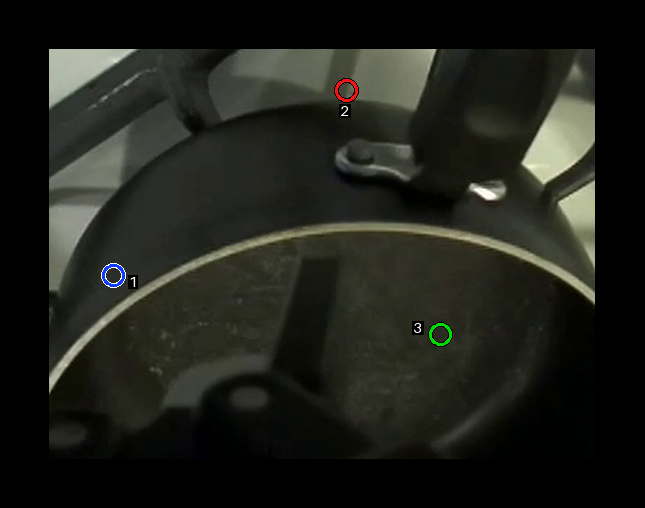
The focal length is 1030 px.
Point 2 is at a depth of three hundred eighty-six millimetres.
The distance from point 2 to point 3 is ninety-eight millimetres.
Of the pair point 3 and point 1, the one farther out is point 3.
